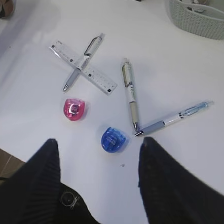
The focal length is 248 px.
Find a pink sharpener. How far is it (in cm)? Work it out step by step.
Pixel: (74, 109)
Edges: (63, 109), (85, 110)
Span in pixels = √((85 − 63)² + (110 − 109)²) = 22 px
Actual span ≈ 4.1 cm
Distance from the camera = focal length × actual span ÷ span in pixels = 248 × 4.1 ÷ 22 = 46.2 cm
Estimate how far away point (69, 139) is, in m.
0.462
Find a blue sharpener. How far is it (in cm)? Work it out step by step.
Pixel: (114, 139)
Edges: (104, 148), (120, 132)
Span in pixels = √((120 − 104)² + (148 − 132)²) = 23 px
Actual span ≈ 4.1 cm
Distance from the camera = focal length × actual span ÷ span in pixels = 248 × 4.1 ÷ 23 = 44.2 cm
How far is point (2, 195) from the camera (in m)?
0.072
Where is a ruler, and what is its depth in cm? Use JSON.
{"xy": [99, 78], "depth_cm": 49.2}
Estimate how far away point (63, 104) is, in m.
0.487
